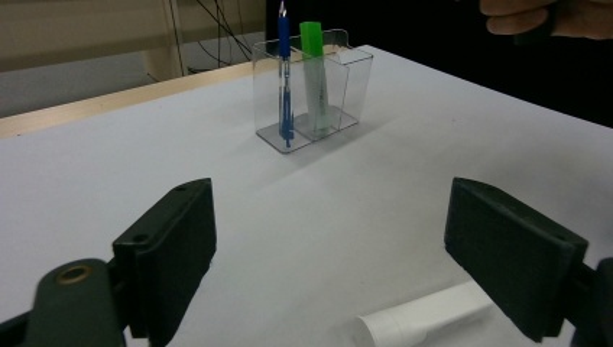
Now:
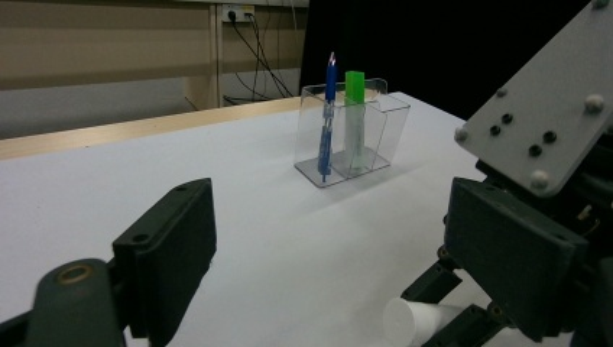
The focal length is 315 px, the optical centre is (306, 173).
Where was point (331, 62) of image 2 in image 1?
[282, 14]
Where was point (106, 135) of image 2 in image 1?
[45, 119]
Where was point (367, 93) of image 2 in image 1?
[329, 47]
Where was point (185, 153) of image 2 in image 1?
[136, 131]
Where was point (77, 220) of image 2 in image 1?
[12, 217]
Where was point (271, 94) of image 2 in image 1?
[236, 61]
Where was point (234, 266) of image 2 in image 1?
hidden
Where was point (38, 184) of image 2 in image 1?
out of view
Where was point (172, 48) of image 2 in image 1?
[123, 19]
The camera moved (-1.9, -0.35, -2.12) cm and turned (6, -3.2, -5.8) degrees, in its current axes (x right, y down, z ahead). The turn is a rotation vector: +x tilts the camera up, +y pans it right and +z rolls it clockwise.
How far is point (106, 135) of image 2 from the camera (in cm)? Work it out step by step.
Match in image 1: (45, 119)
Lens distortion: small
With the camera's turn undone = (45, 119) rotated by (-6, 3.2, 5.8) degrees = (82, 130)
Parallax in x = 82 - 106 = -24 px
Pixels from centre = 82 - 306 = -224 px
Depth = (focal length * move right - pixels from centre * move ahead) / parallax = (315 * (-1.9) - (-224) * (-2.12)) / (-24) = (-598.5 - 474.88) / (-24) = -1073.38 / (-24) = 44.7 cm
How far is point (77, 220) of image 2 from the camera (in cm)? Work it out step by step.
Match in image 1: (12, 217)
Lens distortion: small
With the camera's turn undone = (12, 217) rotated by (-6, 3.2, 5.8) degrees = (35, 220)
Parallax in x = 35 - 77 = -42 px
Pixels from centre = 35 - 306 = -271 px
Depth = (focal length * move right - pixels from centre * move ahead) / parallax = (315 * (-1.9) - (-271) * (-2.12)) / (-42) = (-598.5 - 574.52) / (-42) = -1173.02 / (-42) = 27.9 cm
